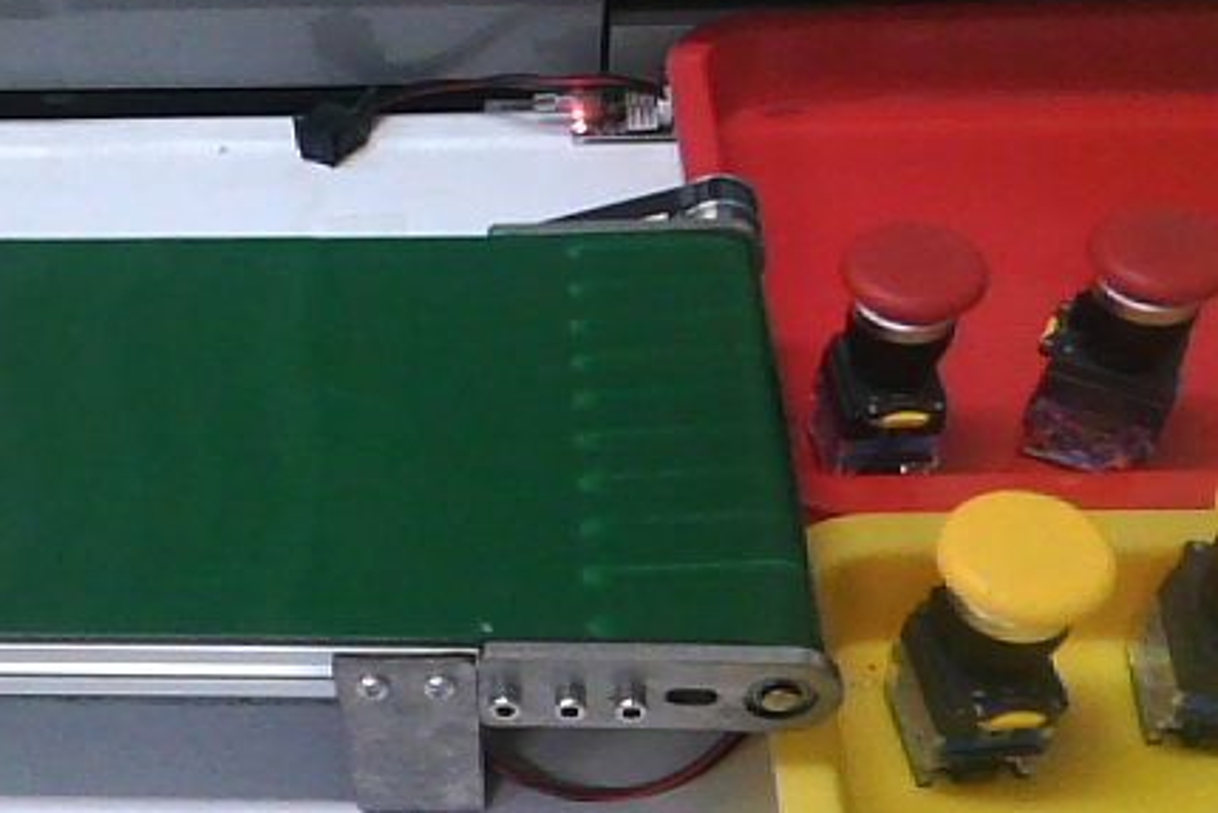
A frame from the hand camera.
If you stood behind the camera looking the way it points, which hand would be on the side of the red button at (907, 273): left or right? right
Which image half, left or right, should the arm drop a lid in so it shares a side with the red button at (907, 273)? right
